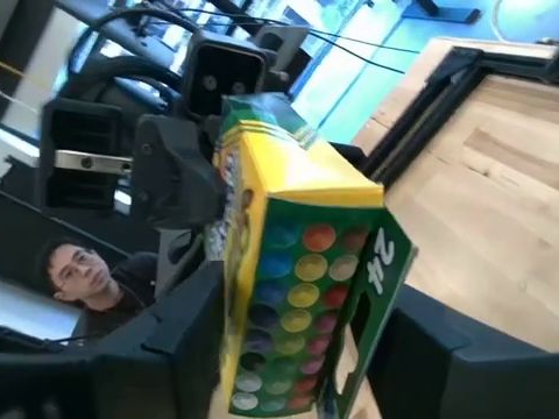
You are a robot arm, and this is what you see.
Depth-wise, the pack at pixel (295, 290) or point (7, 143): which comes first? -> That would be the pack at pixel (295, 290).
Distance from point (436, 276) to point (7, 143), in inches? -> Roughly 132.8 inches.
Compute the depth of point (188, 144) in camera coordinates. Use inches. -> Estimated at 7.6 inches.
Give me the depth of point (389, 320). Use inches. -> 3.1 inches or so.
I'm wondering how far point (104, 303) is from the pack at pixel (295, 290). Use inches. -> Close to 49.8 inches.
